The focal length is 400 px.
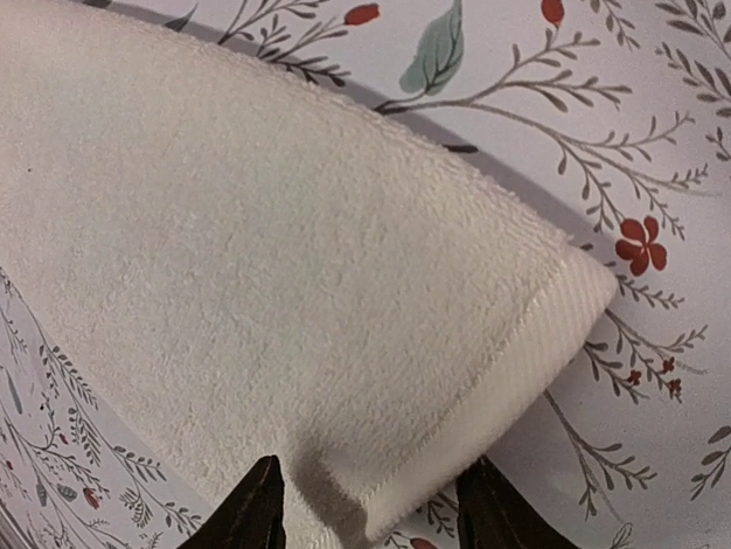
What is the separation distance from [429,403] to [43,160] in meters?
0.165

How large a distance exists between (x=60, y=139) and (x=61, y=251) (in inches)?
1.71

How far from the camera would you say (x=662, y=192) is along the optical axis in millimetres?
76

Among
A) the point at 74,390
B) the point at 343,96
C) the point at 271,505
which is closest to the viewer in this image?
the point at 271,505

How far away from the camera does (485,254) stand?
8.1cm

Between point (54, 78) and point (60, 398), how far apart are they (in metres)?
0.140

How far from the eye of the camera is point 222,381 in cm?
10.3

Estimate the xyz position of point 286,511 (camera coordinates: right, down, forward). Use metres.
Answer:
(-0.017, 0.050, 0.073)

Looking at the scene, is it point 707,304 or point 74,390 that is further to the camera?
point 74,390

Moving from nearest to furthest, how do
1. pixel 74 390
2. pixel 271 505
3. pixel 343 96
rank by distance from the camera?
pixel 271 505, pixel 343 96, pixel 74 390

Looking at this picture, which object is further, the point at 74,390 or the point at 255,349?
the point at 74,390

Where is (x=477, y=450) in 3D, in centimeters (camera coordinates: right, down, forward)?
(2.5, 4.0, 8.2)

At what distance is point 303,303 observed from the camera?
94mm

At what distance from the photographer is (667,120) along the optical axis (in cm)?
7.4

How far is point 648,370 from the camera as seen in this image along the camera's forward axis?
81 mm

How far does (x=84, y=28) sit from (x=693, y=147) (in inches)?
8.20

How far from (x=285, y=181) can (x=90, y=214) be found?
0.077m

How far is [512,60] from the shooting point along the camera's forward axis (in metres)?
0.083

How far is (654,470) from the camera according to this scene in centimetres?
8.1

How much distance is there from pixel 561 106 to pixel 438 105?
3.0 centimetres

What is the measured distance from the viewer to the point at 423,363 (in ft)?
0.285

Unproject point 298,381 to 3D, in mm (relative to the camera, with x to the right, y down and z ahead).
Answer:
(-17, 27, 96)
